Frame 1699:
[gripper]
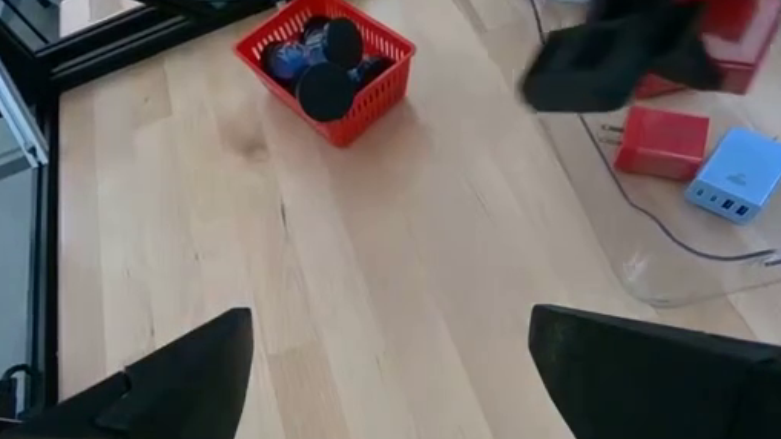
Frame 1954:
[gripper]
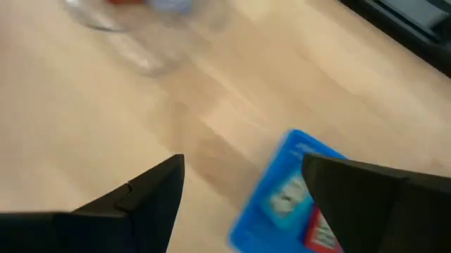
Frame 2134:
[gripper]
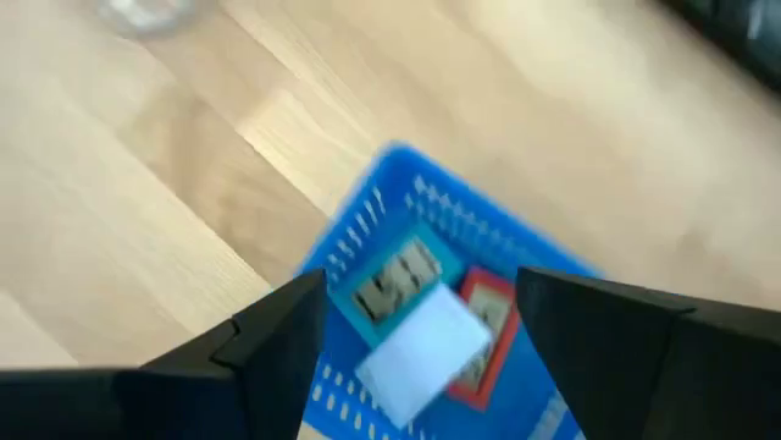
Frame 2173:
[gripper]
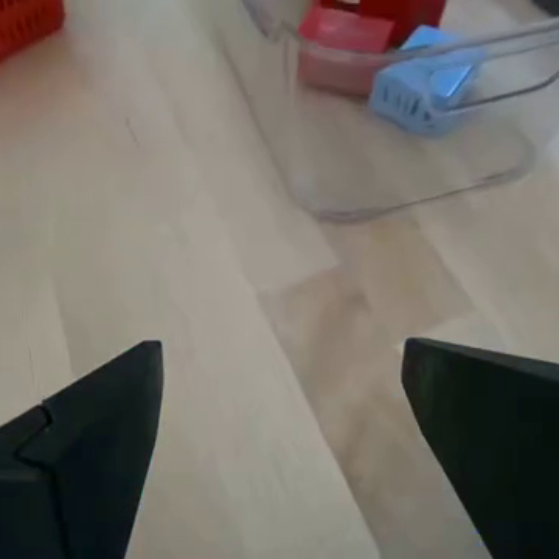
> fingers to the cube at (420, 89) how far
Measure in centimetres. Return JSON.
{"answer_cm": 23.1}
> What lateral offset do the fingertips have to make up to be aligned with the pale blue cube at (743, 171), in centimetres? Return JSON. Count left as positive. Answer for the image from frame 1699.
{"left_cm": -26.9}
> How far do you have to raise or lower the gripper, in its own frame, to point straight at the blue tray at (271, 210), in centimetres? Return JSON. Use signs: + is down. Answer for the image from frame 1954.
{"down_cm": 10.5}
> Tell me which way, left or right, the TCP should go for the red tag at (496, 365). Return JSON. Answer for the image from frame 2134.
{"answer": "right"}
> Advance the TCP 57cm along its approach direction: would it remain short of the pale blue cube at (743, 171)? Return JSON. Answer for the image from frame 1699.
{"answer": false}
